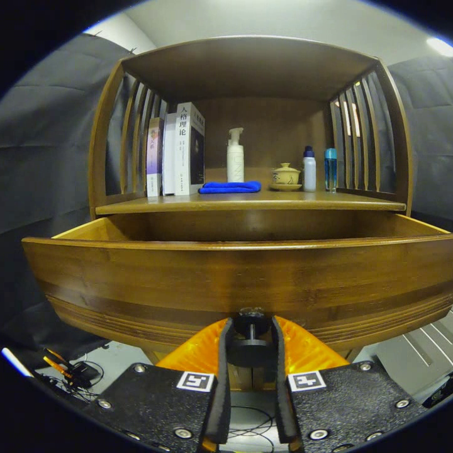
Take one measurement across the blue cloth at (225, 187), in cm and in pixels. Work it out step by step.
True span ≈ 14.3 cm
Opposite edges: (200, 188), (260, 186)
Span in pixels = sqrt((260 - 200)^2 + (188 - 186)^2) = 60 px
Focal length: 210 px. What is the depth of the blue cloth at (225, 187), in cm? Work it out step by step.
Depth = focal length * true span / span in pixels = 210 * 14.3 / 60 = 50.0 cm
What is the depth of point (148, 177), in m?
0.448
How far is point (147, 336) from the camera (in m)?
0.161
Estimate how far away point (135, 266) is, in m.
0.140
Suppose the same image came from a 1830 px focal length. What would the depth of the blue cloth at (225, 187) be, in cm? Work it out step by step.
Depth = focal length * true span / span in pixels = 1830 * 14.3 / 60 = 436.1 cm
